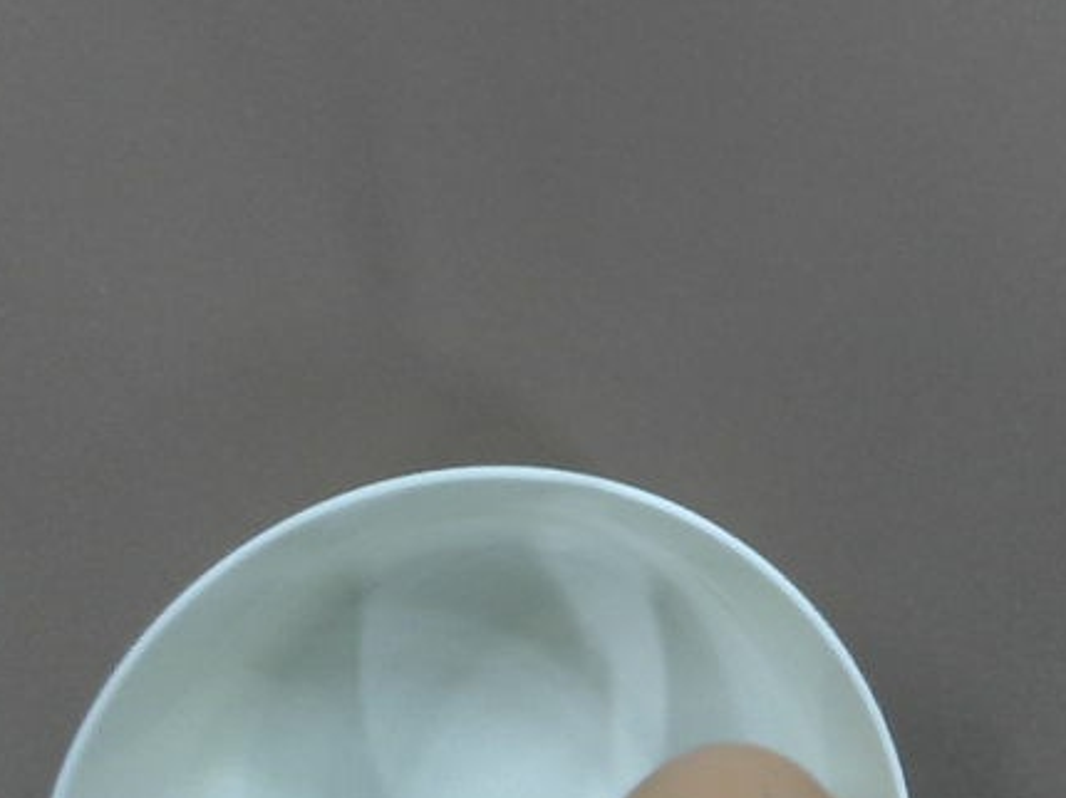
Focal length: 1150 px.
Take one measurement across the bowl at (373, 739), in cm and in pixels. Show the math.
Physical size ≈ 11.0 cm
Opposite edges: (90, 710), (876, 710)
Size in the image = 876 − 90 = 786 px
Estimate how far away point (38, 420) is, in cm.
19.9
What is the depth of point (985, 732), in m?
0.216
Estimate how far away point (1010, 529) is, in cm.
21.7
